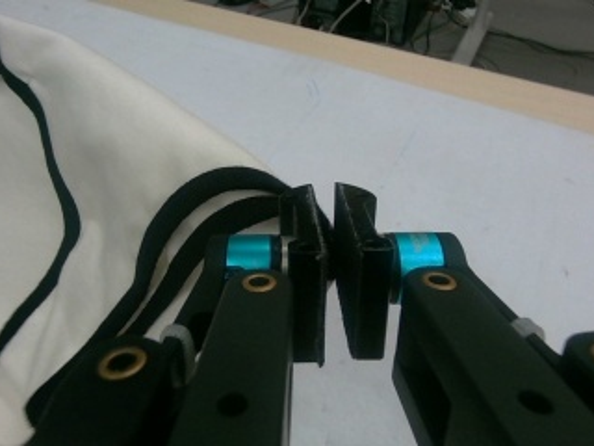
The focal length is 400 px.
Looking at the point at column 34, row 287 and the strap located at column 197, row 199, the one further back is the point at column 34, row 287.
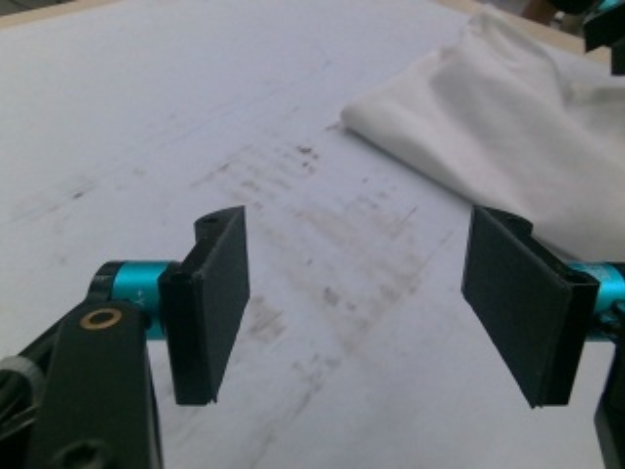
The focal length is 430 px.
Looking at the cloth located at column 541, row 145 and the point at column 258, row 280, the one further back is the cloth located at column 541, row 145.
